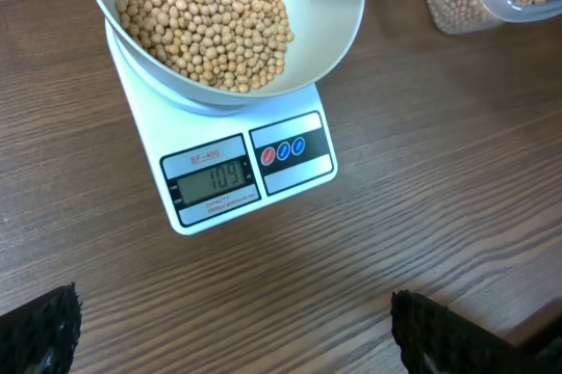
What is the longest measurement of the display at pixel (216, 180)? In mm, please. around 50 mm
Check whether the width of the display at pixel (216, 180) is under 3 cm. Yep
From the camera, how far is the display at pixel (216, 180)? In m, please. Roughly 0.262 m.
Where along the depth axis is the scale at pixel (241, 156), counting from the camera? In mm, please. Somewhere near 265 mm.
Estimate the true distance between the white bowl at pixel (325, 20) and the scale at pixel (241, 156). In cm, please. approx 11.3 cm
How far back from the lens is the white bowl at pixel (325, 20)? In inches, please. Roughly 9.2 in from the viewpoint.
